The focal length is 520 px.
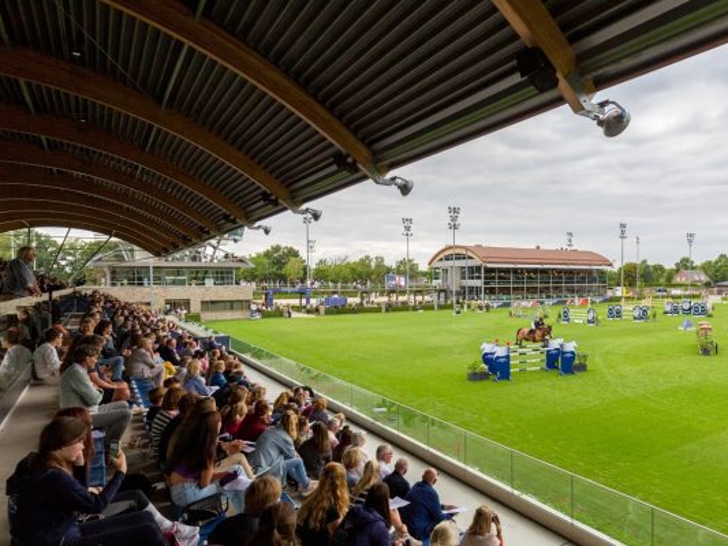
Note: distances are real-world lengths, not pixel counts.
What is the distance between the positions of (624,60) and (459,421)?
1203 centimetres

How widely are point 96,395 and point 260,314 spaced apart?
52.3 metres

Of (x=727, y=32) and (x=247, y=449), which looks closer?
(x=727, y=32)

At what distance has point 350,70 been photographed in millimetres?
6867

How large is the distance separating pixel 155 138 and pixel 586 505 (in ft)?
39.7

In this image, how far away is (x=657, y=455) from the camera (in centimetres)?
1197

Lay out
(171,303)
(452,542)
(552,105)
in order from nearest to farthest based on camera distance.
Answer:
(452,542)
(552,105)
(171,303)

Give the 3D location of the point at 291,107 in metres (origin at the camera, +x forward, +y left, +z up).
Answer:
(7.55, 1.05, 2.40)

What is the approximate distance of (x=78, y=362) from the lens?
5.89 m

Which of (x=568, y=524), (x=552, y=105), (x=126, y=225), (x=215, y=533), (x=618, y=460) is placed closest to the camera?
(x=215, y=533)

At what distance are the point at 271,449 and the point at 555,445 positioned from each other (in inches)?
366

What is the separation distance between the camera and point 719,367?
22209mm

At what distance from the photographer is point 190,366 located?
8.32m

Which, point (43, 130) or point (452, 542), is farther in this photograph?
point (43, 130)

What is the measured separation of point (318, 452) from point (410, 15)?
514cm

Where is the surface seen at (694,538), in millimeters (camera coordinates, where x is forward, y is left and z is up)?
(5630, -3563, -2864)

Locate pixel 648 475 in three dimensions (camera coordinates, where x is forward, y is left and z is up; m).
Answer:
(10.79, -5.87, -4.19)

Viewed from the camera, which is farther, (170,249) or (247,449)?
(170,249)

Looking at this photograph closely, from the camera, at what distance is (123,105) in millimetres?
9595

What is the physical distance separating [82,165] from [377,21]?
13.1m

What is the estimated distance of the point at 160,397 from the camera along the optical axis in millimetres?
6633

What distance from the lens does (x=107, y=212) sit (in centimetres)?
2522

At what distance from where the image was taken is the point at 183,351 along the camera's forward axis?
12.8 m
